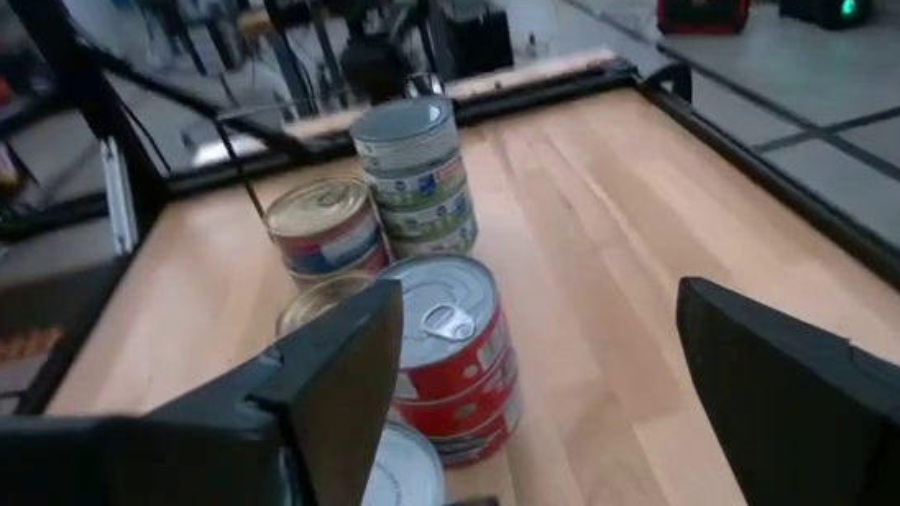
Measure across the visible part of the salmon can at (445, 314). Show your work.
Actual size ≈ 8.6 cm
Endpoints: (438, 256), (455, 394)
Size in the image = √((455 − 438)² + (394 − 256)²) = 139 px
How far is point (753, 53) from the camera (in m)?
2.92
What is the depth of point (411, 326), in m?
0.31
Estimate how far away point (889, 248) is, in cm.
45.2
